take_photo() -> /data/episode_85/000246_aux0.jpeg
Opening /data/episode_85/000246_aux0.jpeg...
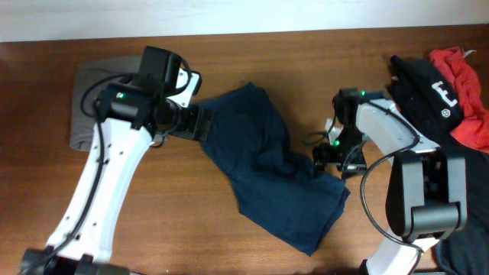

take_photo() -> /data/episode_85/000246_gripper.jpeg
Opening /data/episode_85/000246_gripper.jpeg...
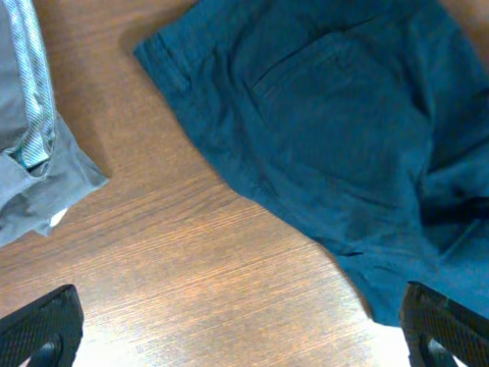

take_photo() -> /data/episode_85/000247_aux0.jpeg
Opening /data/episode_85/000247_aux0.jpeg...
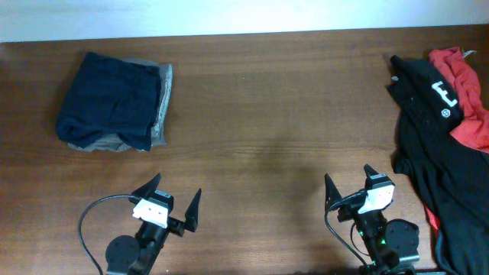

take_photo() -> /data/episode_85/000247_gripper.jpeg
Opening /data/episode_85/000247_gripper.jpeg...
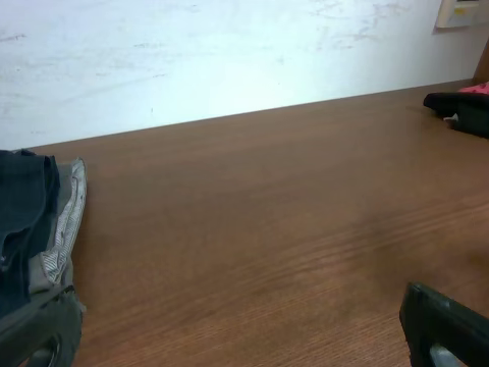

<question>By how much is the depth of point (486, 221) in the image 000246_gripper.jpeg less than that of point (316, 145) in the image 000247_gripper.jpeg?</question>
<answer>252mm.</answer>
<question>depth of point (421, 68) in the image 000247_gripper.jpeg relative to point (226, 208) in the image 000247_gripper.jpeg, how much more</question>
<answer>413mm.</answer>
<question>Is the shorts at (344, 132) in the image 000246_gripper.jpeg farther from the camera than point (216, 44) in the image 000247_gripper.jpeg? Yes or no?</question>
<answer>No.</answer>
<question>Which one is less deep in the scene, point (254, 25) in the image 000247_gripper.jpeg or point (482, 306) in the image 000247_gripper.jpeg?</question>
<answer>Point (482, 306) in the image 000247_gripper.jpeg.</answer>
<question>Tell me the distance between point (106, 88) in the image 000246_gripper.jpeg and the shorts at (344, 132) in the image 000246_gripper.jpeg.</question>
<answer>226mm.</answer>
